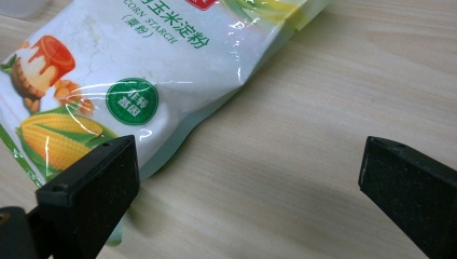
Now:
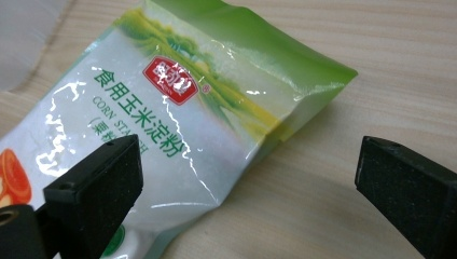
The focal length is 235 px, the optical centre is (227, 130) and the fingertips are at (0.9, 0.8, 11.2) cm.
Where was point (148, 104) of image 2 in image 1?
[174, 9]
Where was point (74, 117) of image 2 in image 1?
[108, 12]
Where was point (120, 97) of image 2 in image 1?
[148, 2]
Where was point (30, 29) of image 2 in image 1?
out of view
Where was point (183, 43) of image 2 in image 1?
out of view
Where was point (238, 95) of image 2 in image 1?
out of view
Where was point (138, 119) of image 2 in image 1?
[166, 19]
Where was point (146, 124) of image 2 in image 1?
[174, 23]
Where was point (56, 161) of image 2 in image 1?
[95, 42]
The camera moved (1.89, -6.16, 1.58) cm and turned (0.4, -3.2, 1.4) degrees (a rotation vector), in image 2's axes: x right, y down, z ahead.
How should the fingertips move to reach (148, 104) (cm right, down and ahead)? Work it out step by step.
Match in image 1: (174, 9)
Lens distortion: small
Without the rotation = (174, 9) rotated by (-0.4, 3.2, -1.4) degrees = (185, 14)
Disparity in y = 14 - 104 = -90 px
Pixels from centre = 14 - 130 = -116 px
Depth = (focal length * move down - pixels from centre * move ahead) / disparity = (235 * (-6.16) - (-116) * 1.58) / (-90) = (-1447.6 - (-183.28)) / (-90) = -1264.32 / (-90) = 14.0 cm
Right of the camera = (x - centre x) * depth / focal length = (148 - 227) * 14.0 / 235 = -4.7 cm
Down from the camera = (y - centre y) * depth / focal length = (104 - 130) * 14.0 / 235 = -1.5 cm
Offset = (right, down, depth) - fingertips = (-4.7, -1.5, 14.0) - (0.9, 0.8, 11.2) = (-5.6, -2.3, 2.8) cm
Between the fingers? no
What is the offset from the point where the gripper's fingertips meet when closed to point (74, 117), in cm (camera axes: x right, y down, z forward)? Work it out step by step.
Match in image 1: (108, 12)
Lens distortion: small
Without the rotation = (108, 12) rotated by (-0.4, 3.2, -1.4) degrees = (122, 20)
Disparity in y = 20 - 117 = -97 px
Pixels from centre = 20 - 130 = -110 px
Depth = (focal length * move down - pixels from centre * move ahead) / disparity = (235 * (-6.16) - (-110) * 1.58) / (-97) = (-1447.6 - (-173.8)) / (-97) = -1273.8 / (-97) = 13.1 cm
Right of the camera = (x - centre x) * depth / focal length = (74 - 227) * 13.1 / 235 = -8.5 cm
Down from the camera = (y - centre y) * depth / focal length = (117 - 130) * 13.1 / 235 = -0.7 cm
Offset = (right, down, depth) - fingertips = (-8.5, -0.7, 13.1) - (0.9, 0.8, 11.2) = (-9.4, -1.5, 1.9) cm
Between the fingers? no
